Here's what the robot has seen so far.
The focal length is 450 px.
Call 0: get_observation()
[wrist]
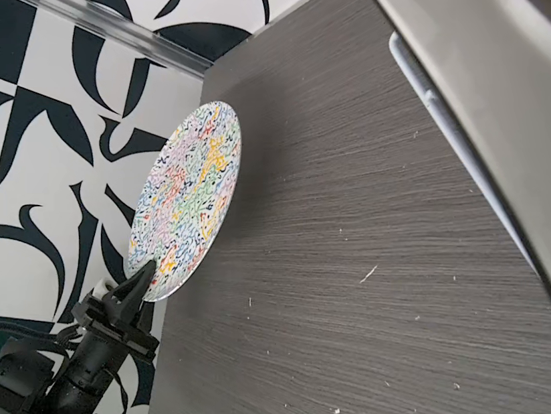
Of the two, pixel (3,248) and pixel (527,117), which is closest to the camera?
Pixel (527,117).

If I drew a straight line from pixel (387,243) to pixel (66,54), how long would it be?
617 mm.

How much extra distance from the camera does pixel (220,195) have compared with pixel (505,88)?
413 mm.

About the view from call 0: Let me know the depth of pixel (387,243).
401 mm.

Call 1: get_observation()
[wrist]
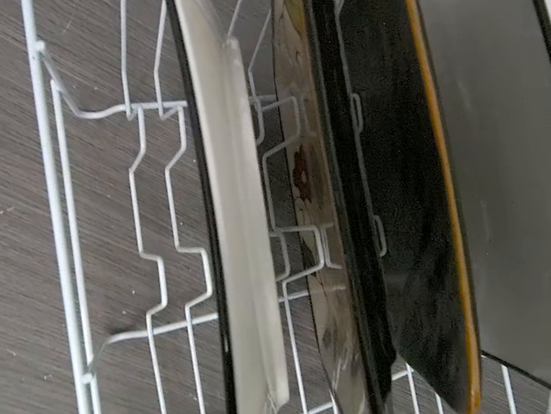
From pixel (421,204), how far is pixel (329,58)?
75 mm.

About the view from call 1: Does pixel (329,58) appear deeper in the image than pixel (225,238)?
Yep.

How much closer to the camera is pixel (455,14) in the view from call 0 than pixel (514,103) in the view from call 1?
86 mm.

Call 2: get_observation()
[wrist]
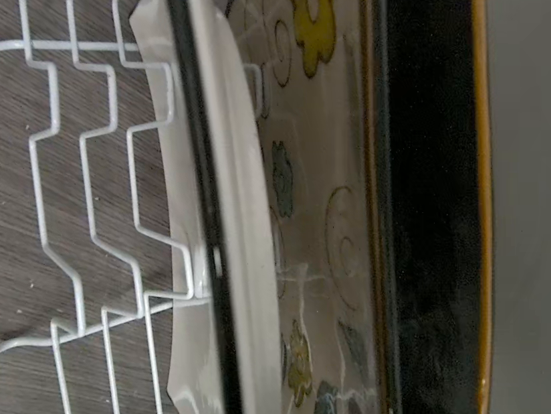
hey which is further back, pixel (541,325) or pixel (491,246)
Pixel (541,325).

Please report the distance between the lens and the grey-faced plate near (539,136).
176 mm.

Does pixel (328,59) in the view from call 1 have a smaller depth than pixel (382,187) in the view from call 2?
Nope.

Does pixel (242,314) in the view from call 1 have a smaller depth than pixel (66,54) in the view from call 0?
Yep.

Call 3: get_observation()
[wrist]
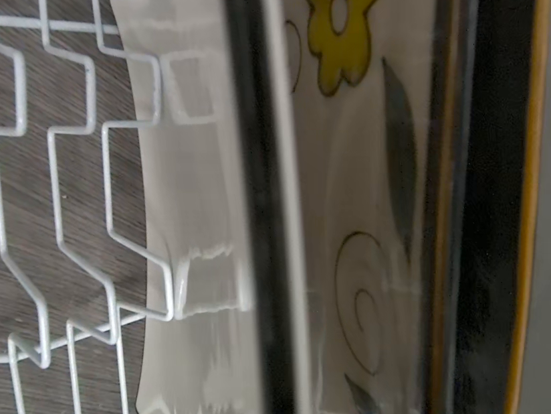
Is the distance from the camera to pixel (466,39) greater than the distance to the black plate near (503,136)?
Nope.

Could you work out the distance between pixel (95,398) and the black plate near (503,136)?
254 mm.

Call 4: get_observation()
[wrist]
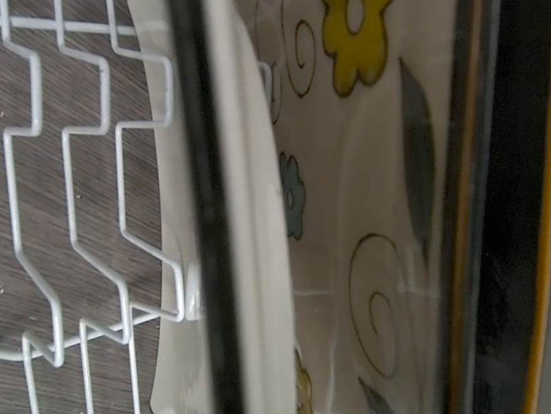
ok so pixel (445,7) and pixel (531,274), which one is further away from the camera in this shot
Pixel (531,274).

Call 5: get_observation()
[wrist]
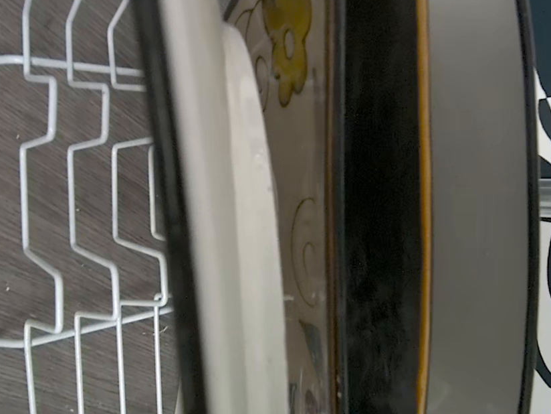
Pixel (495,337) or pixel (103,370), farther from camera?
Pixel (103,370).

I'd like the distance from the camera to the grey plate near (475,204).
206 mm.

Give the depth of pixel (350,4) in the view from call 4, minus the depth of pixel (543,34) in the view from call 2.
-57 mm.

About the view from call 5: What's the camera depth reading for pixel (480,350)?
205 mm.

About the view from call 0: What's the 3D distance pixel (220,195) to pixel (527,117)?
436 mm.

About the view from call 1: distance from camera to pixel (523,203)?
215 mm.

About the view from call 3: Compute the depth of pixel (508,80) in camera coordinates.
114 mm.

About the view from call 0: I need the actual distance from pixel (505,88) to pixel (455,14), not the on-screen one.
29 mm.

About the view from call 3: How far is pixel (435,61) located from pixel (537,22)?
47 mm.

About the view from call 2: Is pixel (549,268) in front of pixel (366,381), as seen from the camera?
Nope.

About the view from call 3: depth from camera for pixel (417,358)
88 mm.

